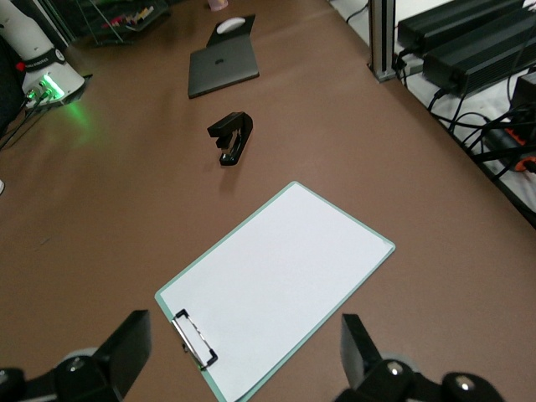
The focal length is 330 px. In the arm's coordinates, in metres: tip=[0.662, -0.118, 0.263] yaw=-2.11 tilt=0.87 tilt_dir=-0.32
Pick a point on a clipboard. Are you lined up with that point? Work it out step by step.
Clipboard: at (242, 352)
Where the gripper would land if it went straight down: below the image
Offset right in the image ≈ -0.094 m
Offset up in the image ≈ 0.068 m
Image right, in the arm's axes = (cos(yaw), sin(yaw)) = (cos(-2.11), sin(-2.11)) = (-0.513, -0.858)
Image up, in the arm's axes = (-sin(yaw), cos(yaw)) = (0.858, -0.513)
Move = offset right × image right + offset up × image up = -0.094 × (-0.513, -0.858) + 0.068 × (0.858, -0.513) = (0.107, 0.046) m
Target = tip + move = (0.662, -0.118) + (0.107, 0.046) = (0.769, -0.072) m
Length of the move = √(0.107² + 0.046²) = 0.116 m
Lined up (within 0.02 m)? 0.116 ≥ 0.02, so no
